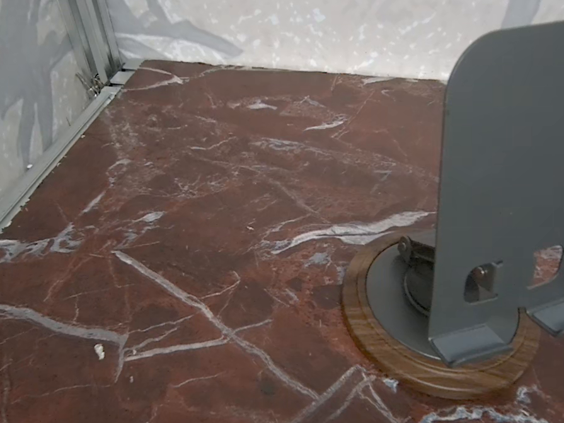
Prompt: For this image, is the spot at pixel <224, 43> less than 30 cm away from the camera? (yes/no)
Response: no

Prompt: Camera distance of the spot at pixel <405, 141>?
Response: That's 32.1 cm.

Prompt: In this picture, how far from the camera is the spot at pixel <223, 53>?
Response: That's 45.0 cm.

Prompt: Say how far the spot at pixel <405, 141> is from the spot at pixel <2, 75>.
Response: Looks like 32.6 cm.

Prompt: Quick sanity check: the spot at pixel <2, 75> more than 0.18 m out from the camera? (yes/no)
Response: yes

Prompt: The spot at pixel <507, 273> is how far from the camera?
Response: Depth: 15.7 cm.

